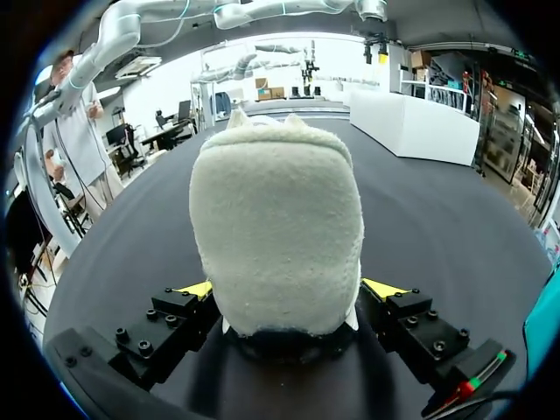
Is the point at 407,249 farther from the camera than the point at 246,68? Return a boolean.
false
Do you think the point at 264,211 or the point at 328,90 is closer to the camera?
the point at 264,211
i need the depth for the point at 385,186
24.6 cm
Which one is farther, camera-wise: the point at 172,91 or the point at 294,66?
the point at 172,91
